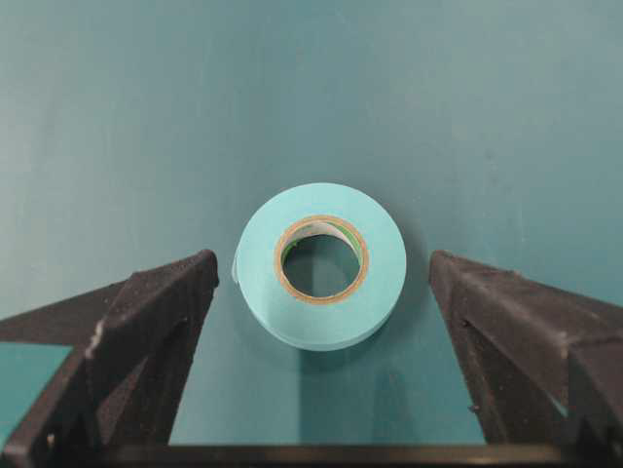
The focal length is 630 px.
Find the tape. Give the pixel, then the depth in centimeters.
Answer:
(319, 264), 21.1 centimeters

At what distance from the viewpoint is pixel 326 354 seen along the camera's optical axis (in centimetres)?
20.0

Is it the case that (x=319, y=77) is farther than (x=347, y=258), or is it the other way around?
(x=319, y=77)

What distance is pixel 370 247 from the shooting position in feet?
0.657

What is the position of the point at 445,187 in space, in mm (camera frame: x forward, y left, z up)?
(219, -47, 19)

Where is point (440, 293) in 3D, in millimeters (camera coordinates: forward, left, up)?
(147, -31, -12)

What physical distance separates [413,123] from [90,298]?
14.9 cm

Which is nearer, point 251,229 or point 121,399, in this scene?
point 121,399

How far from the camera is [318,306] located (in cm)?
19.4

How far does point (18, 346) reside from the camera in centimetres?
8.8

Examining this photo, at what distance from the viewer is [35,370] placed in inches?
3.22

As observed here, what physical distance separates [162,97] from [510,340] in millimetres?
172

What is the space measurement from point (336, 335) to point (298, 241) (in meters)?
0.039

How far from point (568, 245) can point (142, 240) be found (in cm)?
14.3

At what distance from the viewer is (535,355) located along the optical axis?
0.316 ft

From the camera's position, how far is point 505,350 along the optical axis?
0.109m

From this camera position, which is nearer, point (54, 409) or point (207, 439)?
point (54, 409)

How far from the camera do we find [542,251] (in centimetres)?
20.9
